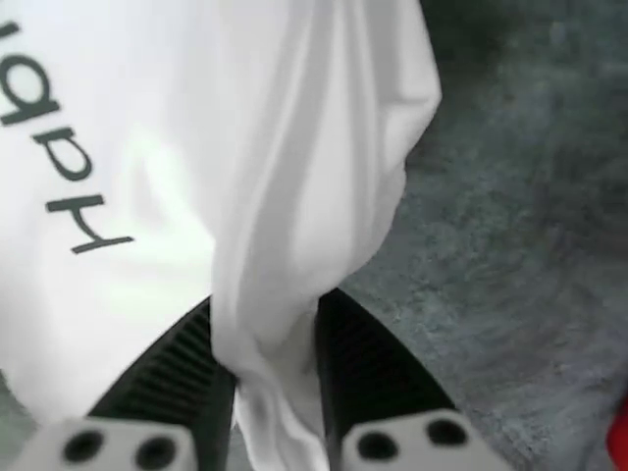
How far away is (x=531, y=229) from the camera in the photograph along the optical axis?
0.142 meters

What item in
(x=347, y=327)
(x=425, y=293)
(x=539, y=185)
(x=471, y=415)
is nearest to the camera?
(x=347, y=327)

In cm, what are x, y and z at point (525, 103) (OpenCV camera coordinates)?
(5.6, -3.3, 11.6)

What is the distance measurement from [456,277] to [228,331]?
0.085 m

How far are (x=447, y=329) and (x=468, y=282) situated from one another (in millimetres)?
26

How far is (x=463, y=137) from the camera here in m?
0.122

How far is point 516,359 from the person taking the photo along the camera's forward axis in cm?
18.4

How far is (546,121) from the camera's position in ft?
0.392

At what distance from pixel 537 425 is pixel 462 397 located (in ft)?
0.162

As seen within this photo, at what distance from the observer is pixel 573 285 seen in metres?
0.158

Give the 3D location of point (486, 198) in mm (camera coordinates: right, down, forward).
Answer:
(53, -9, 134)

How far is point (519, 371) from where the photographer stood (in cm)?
18.9

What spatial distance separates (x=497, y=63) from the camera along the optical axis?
0.110 m

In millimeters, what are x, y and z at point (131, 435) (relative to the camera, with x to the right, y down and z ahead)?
(-29, 34, 74)

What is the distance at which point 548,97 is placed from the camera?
115 mm

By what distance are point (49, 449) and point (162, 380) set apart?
0.023m

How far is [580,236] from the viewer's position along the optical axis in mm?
144

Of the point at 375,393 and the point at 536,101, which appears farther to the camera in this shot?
the point at 536,101

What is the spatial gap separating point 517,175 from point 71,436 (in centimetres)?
12.5

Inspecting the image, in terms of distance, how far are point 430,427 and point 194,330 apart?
2.24 inches

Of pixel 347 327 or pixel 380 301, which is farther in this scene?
pixel 380 301

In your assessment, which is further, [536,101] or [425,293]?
[425,293]

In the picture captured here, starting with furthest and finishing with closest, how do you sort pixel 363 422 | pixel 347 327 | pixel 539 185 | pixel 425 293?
pixel 425 293 > pixel 539 185 > pixel 347 327 > pixel 363 422
